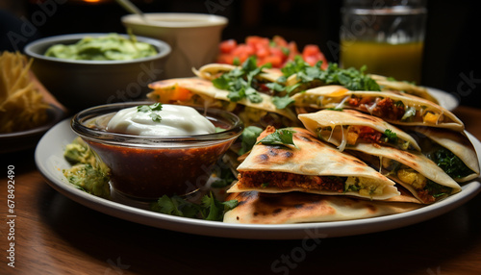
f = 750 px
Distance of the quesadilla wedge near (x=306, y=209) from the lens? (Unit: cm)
I'd say 40.9 cm.
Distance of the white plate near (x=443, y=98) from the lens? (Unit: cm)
I'd say 60.0 cm.
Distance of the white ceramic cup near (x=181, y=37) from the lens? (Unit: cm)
I'd say 66.7 cm.
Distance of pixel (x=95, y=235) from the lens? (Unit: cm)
I'd say 41.4 cm.
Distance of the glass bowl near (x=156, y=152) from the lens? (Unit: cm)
I'd say 43.6 cm.
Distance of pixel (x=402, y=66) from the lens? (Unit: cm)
I'd say 69.6 cm.
